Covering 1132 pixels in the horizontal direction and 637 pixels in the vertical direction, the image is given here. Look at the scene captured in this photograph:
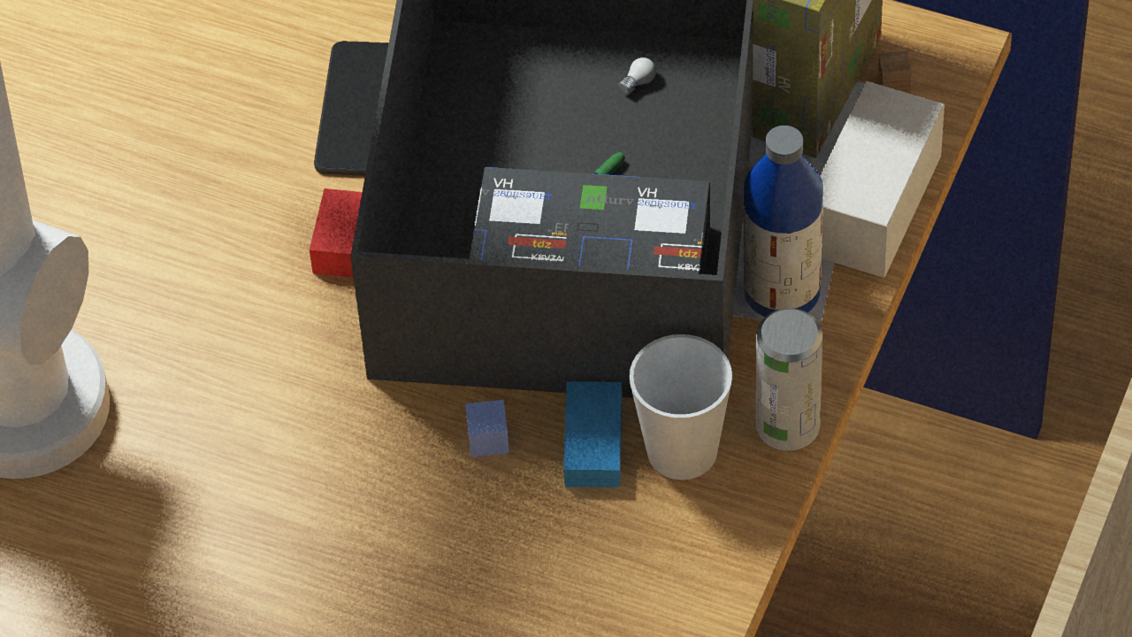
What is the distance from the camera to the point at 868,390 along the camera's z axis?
4.359m

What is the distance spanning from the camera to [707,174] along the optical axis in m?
3.341

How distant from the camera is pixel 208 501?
10.368 ft

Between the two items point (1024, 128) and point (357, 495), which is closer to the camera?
point (357, 495)

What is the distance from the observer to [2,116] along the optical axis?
2.898 metres

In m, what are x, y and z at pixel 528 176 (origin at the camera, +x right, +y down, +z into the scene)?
(-0.032, -0.121, 3.271)

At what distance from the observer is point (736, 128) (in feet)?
10.351

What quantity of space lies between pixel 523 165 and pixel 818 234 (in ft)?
1.015

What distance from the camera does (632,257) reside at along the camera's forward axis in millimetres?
3210

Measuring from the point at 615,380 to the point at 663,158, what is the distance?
0.255 meters

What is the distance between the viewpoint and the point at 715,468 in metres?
3.161

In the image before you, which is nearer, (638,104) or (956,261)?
(638,104)

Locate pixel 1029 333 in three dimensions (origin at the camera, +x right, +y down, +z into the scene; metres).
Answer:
(0.502, 0.017, 4.162)

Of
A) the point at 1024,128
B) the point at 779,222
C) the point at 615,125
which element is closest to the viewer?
the point at 779,222

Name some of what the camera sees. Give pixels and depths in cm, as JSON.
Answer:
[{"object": "block", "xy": [334, 233], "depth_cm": 327.9}, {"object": "box", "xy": [878, 176], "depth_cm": 324.1}]

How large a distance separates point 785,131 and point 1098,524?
1.528 ft

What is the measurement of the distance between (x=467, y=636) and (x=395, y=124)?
0.462 metres

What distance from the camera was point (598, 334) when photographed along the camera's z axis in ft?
10.303
